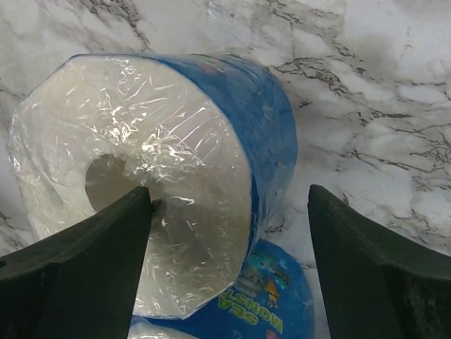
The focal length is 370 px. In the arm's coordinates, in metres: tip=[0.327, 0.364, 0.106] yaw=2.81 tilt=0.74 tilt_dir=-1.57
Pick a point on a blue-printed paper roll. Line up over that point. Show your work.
Blue-printed paper roll: pixel (258, 328)
Going straight down, the gripper lands at: (229, 194)
Offset right in the picture ≈ 0.007 m
Offset up in the picture ≈ -0.070 m
Picture right, in the arm's axes = (cos(yaw), sin(yaw)) = (cos(2.81), sin(2.81)) = (-0.946, 0.326)
Picture up, in the arm's axes = (-sin(yaw), cos(yaw)) = (-0.326, -0.946)
Move = offset right * picture right + offset up * picture up = 0.007 * (-0.946, 0.326) + (-0.070) * (-0.326, -0.946) = (0.016, 0.069) m
Goal = tip + move = (0.327, 0.364) + (0.016, 0.069) = (0.343, 0.433) m
Length of the move = sqrt(0.016^2 + 0.069^2) = 0.071 m
Lined up before the move (within 0.02 m)? 0.071 >= 0.02, so no
